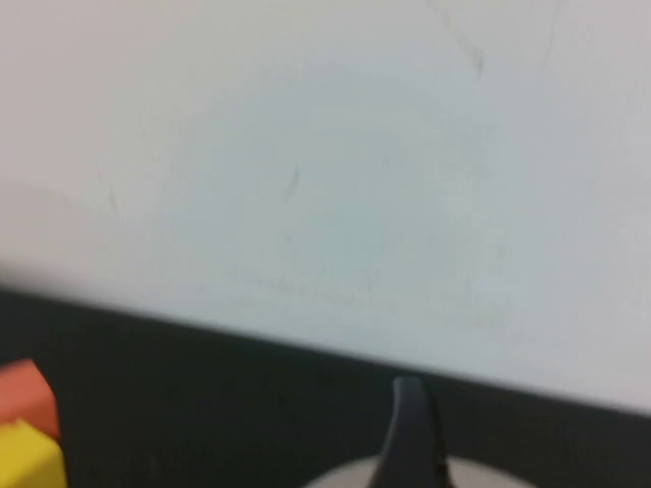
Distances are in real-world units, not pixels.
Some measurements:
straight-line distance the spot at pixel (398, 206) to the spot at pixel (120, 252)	10 inches.
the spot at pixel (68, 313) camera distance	20 inches.
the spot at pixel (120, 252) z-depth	21 inches.
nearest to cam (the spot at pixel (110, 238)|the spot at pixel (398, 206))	The spot at pixel (398, 206).
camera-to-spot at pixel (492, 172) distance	16 inches.
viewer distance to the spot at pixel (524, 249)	17 inches.
